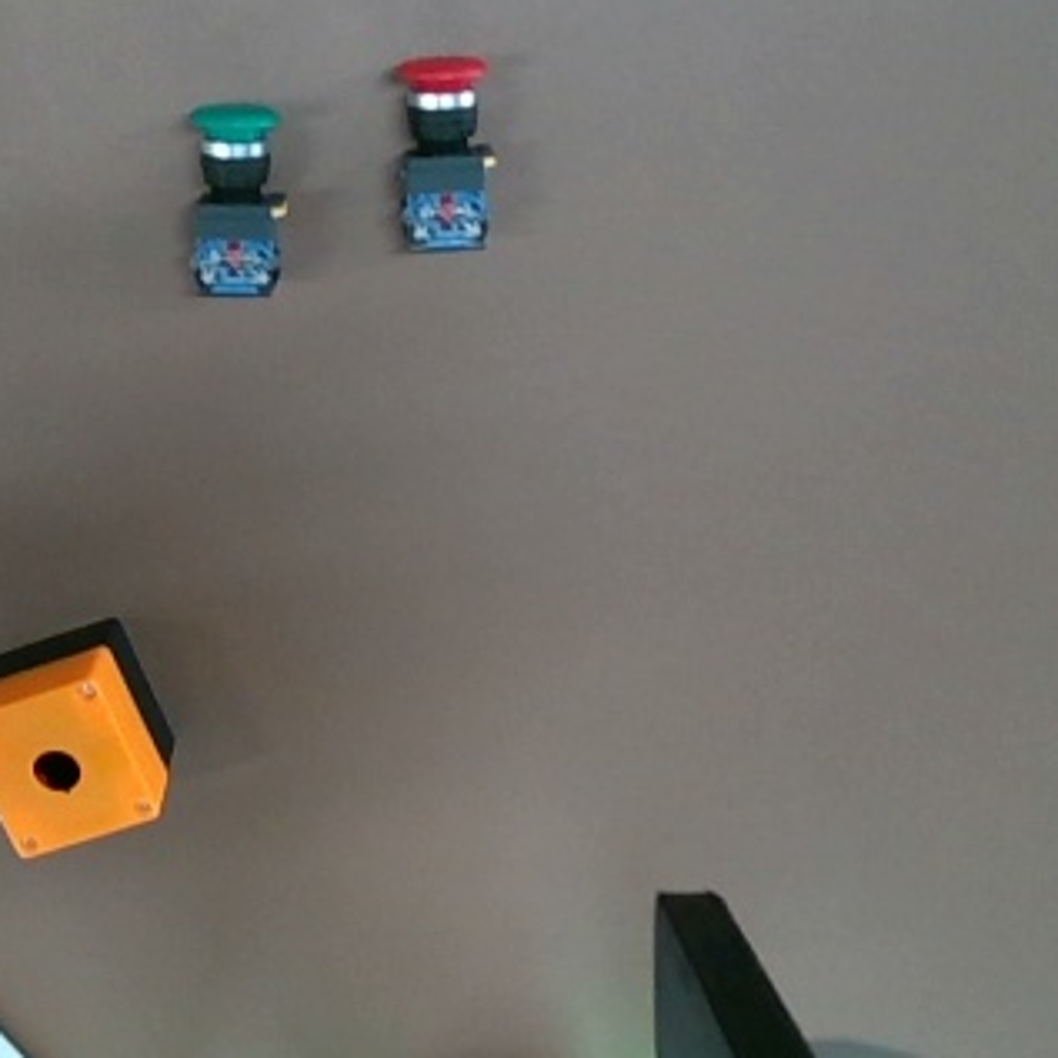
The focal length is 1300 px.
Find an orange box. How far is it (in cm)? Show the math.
Pixel: (61, 729)
Opposite edges: (23, 647), (109, 832)
Span in the image = sqrt((109 - 23)^2 + (832 - 647)^2) = 204 px
Physical span: about 9.8 cm
Distance = focal length * physical span / span in the image = 1300 * 9.8 / 204 = 62.5 cm
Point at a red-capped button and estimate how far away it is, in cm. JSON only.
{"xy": [438, 75], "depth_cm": 52.7}
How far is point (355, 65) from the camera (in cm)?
55.1
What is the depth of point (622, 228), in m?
0.57
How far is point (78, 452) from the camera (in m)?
0.61
